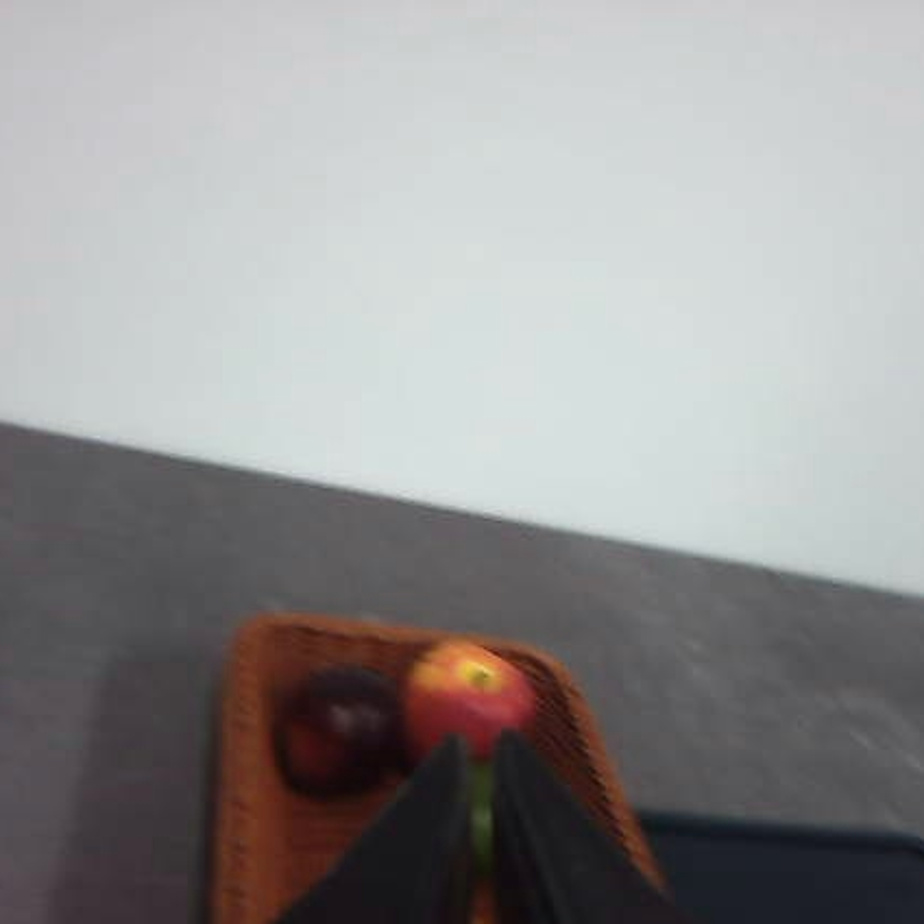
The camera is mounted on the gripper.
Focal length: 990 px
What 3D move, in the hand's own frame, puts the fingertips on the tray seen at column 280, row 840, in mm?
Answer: Left by 96 mm; down by 231 mm; forward by 279 mm.
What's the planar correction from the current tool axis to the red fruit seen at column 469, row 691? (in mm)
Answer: Left by 8 mm; down by 184 mm.
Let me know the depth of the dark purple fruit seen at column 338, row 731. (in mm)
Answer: ~477 mm.
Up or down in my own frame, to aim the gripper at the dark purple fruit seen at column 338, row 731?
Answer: Down.
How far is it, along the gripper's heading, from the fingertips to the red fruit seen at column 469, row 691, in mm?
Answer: ~335 mm.
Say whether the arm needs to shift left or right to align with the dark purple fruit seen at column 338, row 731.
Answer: Left.
